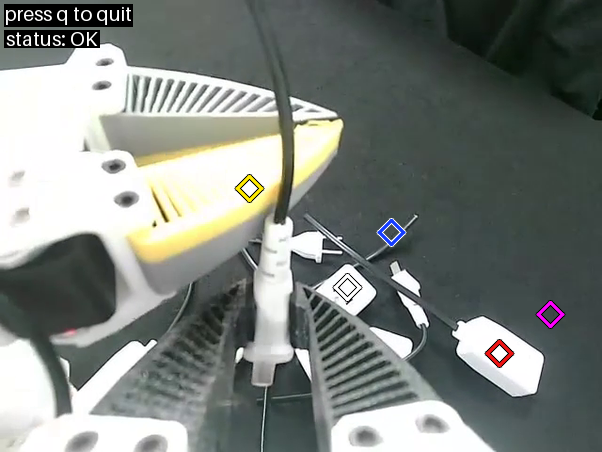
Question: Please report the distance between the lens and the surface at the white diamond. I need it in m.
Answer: Relative to the camera, the surface at the white diamond sits at a depth of 0.281 m.

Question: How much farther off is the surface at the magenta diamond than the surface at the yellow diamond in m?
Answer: The range offset of the surface at the magenta diamond beyond the surface at the yellow diamond is 0.202 m.

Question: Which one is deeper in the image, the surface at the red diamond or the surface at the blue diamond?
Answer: Looking at the surface at the blue diamond and the surface at the red diamond, the one further back is the surface at the blue diamond.

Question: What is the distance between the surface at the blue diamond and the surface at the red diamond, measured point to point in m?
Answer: Going straight from the surface at the blue diamond to the surface at the red diamond covers 0.109 m.

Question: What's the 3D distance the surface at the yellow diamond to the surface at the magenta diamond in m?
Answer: The straight-line distance between the surface at the yellow diamond and the surface at the magenta diamond is 0.287 m.

